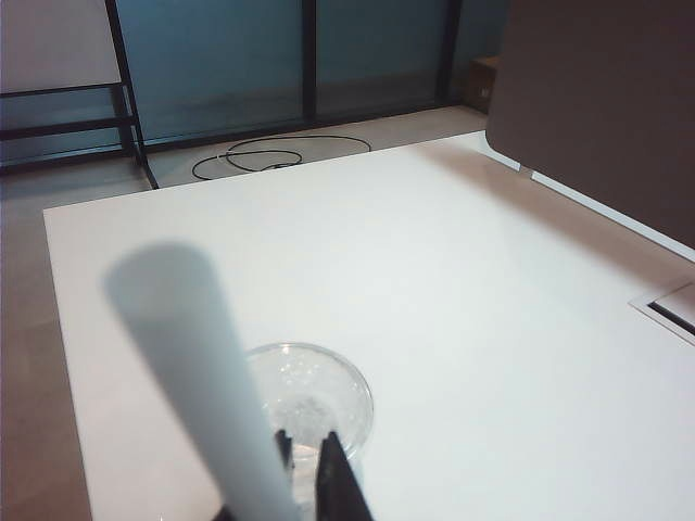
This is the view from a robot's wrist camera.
Checking: how far is pixel <447, 347> from my camera right now?
around 491 millimetres
How far is pixel <603, 325> from me, looking through this camera?
around 528 millimetres
Which of the two, pixel <143, 52> or pixel <380, 244>, is further from the camera?
pixel <143, 52>
